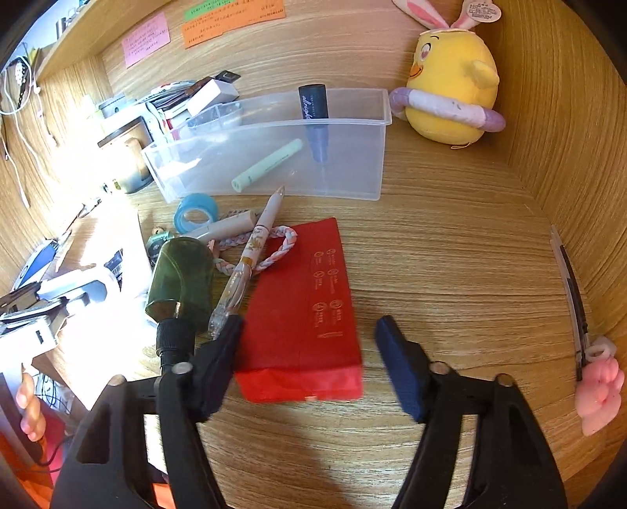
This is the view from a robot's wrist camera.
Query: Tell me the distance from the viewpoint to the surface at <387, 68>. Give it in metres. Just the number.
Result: 0.295
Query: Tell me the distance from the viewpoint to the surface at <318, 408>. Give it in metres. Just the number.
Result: 0.102
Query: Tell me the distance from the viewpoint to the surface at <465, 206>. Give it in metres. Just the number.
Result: 0.183
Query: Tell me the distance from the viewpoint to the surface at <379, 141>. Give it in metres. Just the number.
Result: 0.158
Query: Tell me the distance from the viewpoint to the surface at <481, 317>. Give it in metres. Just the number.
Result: 0.117
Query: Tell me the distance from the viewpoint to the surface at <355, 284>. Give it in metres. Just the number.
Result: 0.149
